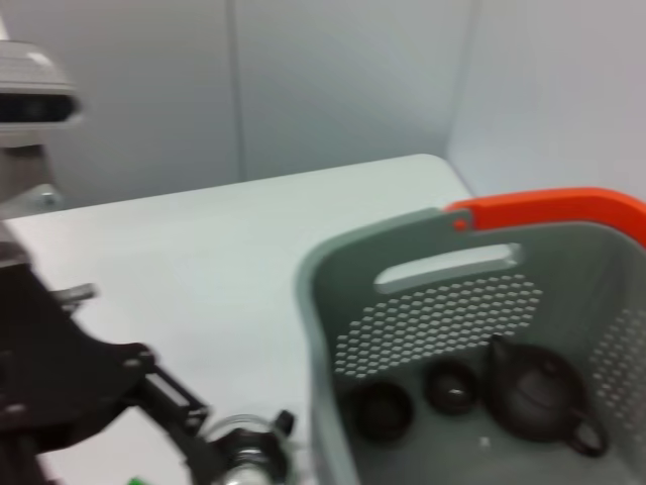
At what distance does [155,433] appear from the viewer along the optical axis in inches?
19.10

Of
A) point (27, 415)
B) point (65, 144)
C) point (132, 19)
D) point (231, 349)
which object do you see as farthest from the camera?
point (65, 144)

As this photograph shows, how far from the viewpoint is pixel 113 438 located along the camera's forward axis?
481mm

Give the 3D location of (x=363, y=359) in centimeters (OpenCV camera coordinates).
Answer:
(2.7, 8.8, 47.4)

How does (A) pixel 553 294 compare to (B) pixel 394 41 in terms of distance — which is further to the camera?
(B) pixel 394 41

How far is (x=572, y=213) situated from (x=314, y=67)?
0.370 metres

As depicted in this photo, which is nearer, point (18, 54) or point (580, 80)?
point (18, 54)

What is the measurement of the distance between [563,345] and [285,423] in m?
0.237

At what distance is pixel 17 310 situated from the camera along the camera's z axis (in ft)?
0.900

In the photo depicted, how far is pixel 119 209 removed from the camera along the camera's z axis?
25.51 inches

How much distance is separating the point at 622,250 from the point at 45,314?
1.197ft

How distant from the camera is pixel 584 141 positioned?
0.528 metres

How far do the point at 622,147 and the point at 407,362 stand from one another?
243 millimetres

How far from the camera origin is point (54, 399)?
0.252 metres

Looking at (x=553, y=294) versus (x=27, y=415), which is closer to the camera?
(x=27, y=415)

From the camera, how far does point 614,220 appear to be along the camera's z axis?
423mm

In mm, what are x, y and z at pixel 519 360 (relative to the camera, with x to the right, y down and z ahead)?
(151, 91, 488)

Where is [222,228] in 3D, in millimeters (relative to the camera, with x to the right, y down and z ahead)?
(-111, -17, 637)

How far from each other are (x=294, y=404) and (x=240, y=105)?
1.168ft

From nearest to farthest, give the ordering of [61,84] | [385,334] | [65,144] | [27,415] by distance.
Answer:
[27,415] → [61,84] → [385,334] → [65,144]

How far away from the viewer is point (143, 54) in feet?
2.096

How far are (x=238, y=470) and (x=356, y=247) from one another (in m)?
0.188

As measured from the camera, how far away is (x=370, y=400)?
0.493m
